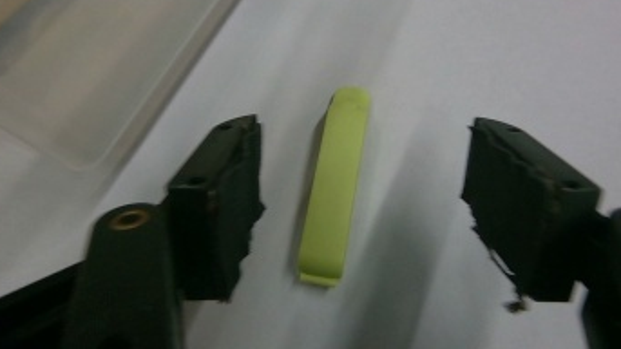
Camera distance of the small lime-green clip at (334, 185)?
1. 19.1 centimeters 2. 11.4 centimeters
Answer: 2.
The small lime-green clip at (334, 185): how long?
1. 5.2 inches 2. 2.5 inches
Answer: 2.
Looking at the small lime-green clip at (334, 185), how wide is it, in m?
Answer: 0.014 meters.
